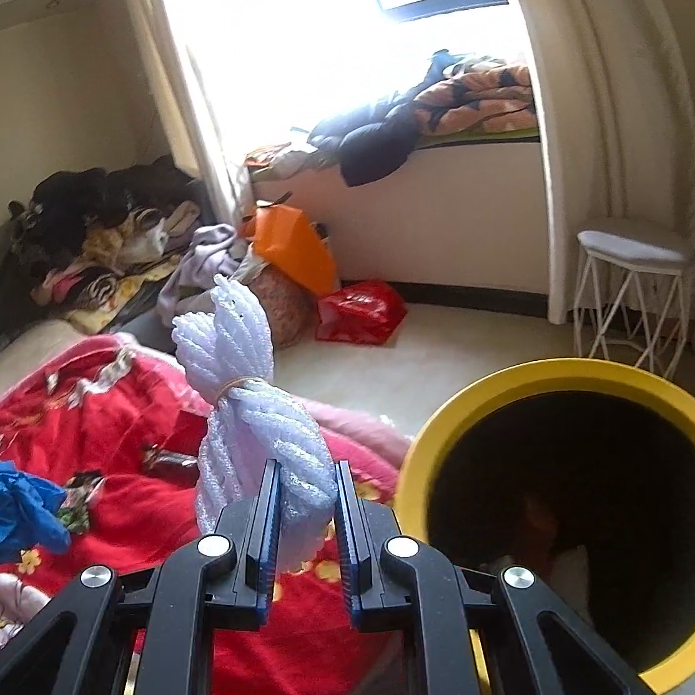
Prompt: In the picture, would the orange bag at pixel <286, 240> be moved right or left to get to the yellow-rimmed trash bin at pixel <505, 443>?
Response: right

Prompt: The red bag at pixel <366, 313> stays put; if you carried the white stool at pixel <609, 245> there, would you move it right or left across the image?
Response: left

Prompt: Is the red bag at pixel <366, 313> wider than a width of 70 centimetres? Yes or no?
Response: no

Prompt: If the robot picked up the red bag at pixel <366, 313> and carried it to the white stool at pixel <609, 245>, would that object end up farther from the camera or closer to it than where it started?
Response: closer

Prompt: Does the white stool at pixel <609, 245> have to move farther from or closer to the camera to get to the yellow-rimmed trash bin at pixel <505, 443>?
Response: closer

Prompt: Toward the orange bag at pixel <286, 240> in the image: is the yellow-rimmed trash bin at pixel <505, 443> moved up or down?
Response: up

